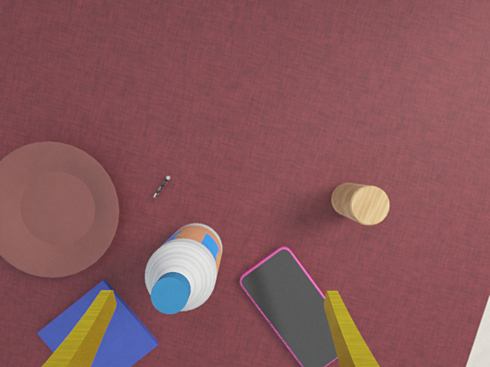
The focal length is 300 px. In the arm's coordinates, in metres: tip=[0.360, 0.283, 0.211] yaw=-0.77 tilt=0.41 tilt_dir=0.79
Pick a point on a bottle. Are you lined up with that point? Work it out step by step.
Bottle: at (184, 269)
Spot straight below the gripper: (234, 213)
Error right in the image ~ -0.040 m
Error up in the image ~ -0.032 m
Image right, in the arm's axes = (cos(yaw), sin(yaw)) = (cos(-0.77), sin(-0.77)) = (0.718, -0.696)
Image up, in the arm's axes = (-sin(yaw), cos(yaw)) = (0.696, 0.718)
Move = error right * image right + error up * image up = -0.040 * (0.718, -0.696) + (-0.032) * (0.696, 0.718) = (-0.051, 0.005) m
New position = tip + move = (0.360, 0.283) + (-0.051, 0.005) = (0.309, 0.288) m
Distance to move = sqrt((-0.051)**2 + 0.005**2) = 0.051 m
Lined up (within 0.02 m)? 0.051 >= 0.02, so no
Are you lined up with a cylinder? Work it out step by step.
Cylinder: at (361, 202)
Spot straight below the gripper: (234, 213)
Error right in the image ~ 0.133 m
Error up in the image ~ 0.021 m
Image right, in the arm's axes = (cos(yaw), sin(yaw)) = (cos(-0.77), sin(-0.77)) = (0.718, -0.696)
Image up, in the arm's axes = (-sin(yaw), cos(yaw)) = (0.696, 0.718)
Move = error right * image right + error up * image up = 0.133 * (0.718, -0.696) + 0.021 * (0.696, 0.718) = (0.110, -0.077) m
New position = tip + move = (0.360, 0.283) + (0.110, -0.077) = (0.470, 0.206) m
Distance to move = sqrt(0.110**2 + (-0.077)**2) = 0.134 m
Lined up (within 0.02 m)? 0.134 >= 0.02, so no
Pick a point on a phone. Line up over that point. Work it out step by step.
Phone: at (292, 306)
Spot straight below the gripper: (234, 213)
Error right in the image ~ 0.073 m
Error up in the image ~ -0.117 m
Image right, in the arm's axes = (cos(yaw), sin(yaw)) = (cos(-0.77), sin(-0.77)) = (0.718, -0.696)
Image up, in the arm's axes = (-sin(yaw), cos(yaw)) = (0.696, 0.718)
Move = error right * image right + error up * image up = 0.073 * (0.718, -0.696) + (-0.117) * (0.696, 0.718) = (-0.029, -0.135) m
New position = tip + move = (0.360, 0.283) + (-0.029, -0.135) = (0.331, 0.148) m
Distance to move = sqrt((-0.029)**2 + (-0.135)**2) = 0.138 m
Lined up before the move (within 0.02 m)? 0.138 >= 0.02, so no
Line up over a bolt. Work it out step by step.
Bolt: at (162, 185)
Spot straight below the gripper: (234, 213)
Error right in the image ~ -0.089 m
Error up in the image ~ 0.034 m
Image right, in the arm's axes = (cos(yaw), sin(yaw)) = (cos(-0.77), sin(-0.77)) = (0.718, -0.696)
Image up, in the arm's axes = (-sin(yaw), cos(yaw)) = (0.696, 0.718)
Move = error right * image right + error up * image up = -0.089 * (0.718, -0.696) + 0.034 * (0.696, 0.718) = (-0.040, 0.086) m
New position = tip + move = (0.360, 0.283) + (-0.040, 0.086) = (0.320, 0.369) m
Distance to move = sqrt((-0.040)**2 + 0.086**2) = 0.095 m
Lined up before the move (within 0.02 m)? 0.095 >= 0.02, so no
